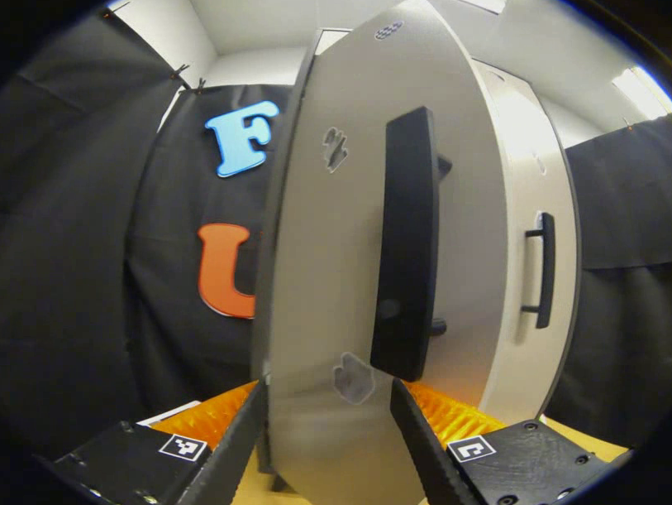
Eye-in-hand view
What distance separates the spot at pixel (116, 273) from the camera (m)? approx. 0.596m
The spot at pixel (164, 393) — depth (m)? approx. 0.644m
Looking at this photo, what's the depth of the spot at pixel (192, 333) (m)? approx. 0.706m
